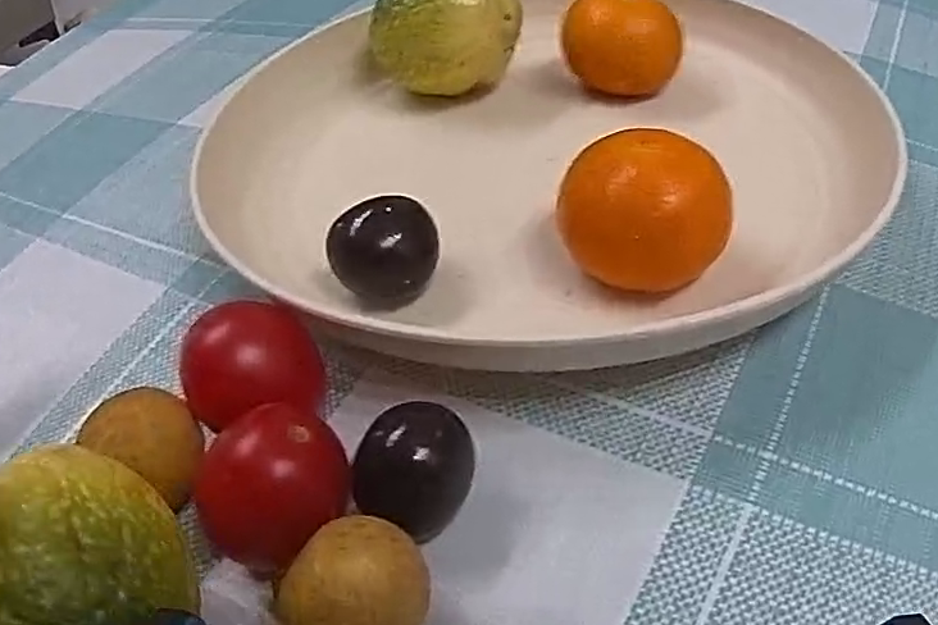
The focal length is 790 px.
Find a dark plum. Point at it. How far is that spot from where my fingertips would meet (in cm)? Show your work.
Where the fingertips would meet: at (545, 619), depth ≈ 12.9 cm
Dark plum: at (382, 251), depth ≈ 17.5 cm
Forward = object depth − fingertip depth = 17.5 − 12.9 = 4.6 cm
Right of the fingertips ≈ -3.7 cm
Down from the fingertips ≈ -7.1 cm
Distance = √(forward² + right² + down²) = √(4.6² + (-3.7)² + (-7.1)²) = 9.2 cm
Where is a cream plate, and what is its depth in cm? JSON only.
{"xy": [784, 122], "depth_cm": 23.0}
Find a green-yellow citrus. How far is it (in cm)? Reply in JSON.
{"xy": [447, 28], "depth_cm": 22.5}
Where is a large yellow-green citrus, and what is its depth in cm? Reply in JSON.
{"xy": [63, 584], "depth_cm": 9.8}
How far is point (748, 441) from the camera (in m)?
0.161
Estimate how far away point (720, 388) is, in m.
0.171
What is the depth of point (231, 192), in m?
0.205
